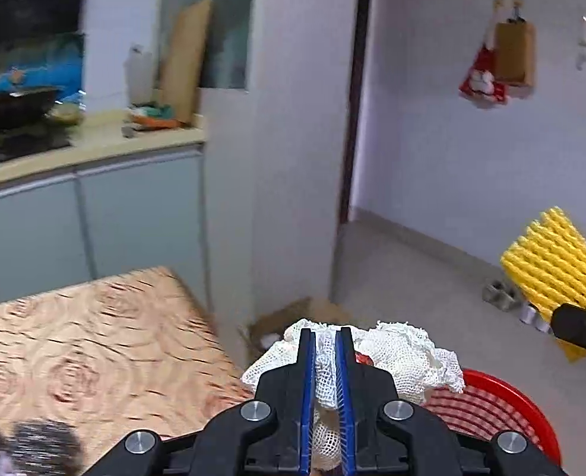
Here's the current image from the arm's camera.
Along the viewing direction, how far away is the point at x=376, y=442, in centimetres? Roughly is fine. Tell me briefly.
The camera is separated from the point at x=376, y=442 by 7 centimetres.
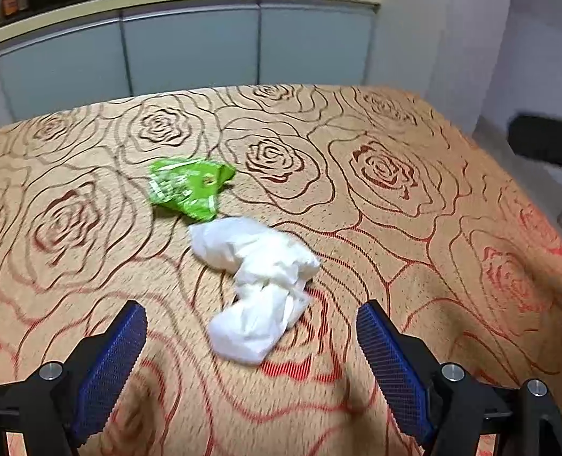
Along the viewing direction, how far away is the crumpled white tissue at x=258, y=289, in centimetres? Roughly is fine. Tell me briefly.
The camera is separated from the crumpled white tissue at x=258, y=289 by 15 centimetres.
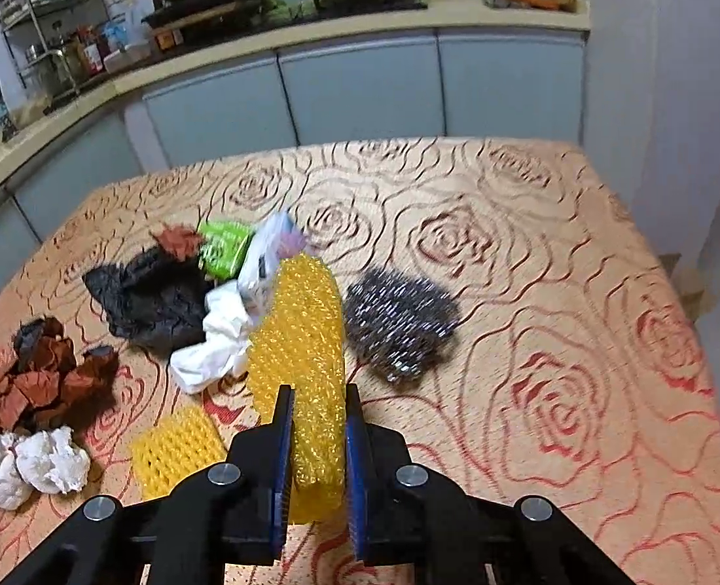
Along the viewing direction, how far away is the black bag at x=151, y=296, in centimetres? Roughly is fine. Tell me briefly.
The camera is separated from the black bag at x=151, y=296 by 21 centimetres.
